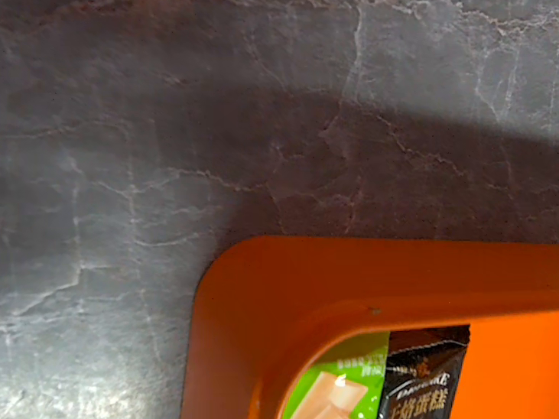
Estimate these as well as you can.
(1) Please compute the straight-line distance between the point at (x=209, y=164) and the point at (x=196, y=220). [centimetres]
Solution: Roughly 1.6 cm in a straight line.
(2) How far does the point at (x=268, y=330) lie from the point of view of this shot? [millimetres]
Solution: About 121 mm.
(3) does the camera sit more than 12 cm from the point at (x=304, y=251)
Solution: yes
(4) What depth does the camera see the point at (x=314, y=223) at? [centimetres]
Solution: About 17.1 cm from the camera.
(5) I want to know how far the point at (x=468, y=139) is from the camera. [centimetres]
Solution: Roughly 18.9 cm from the viewpoint.
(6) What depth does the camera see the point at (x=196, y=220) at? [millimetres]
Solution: Roughly 155 mm.
